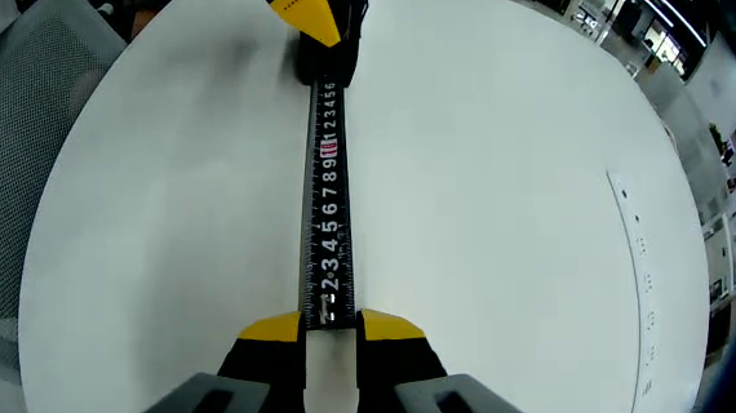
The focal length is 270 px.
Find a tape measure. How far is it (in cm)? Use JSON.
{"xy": [328, 309], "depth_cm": 11.5}
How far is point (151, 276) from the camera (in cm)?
12.8
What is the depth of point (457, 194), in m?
0.163
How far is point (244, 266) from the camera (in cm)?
13.6
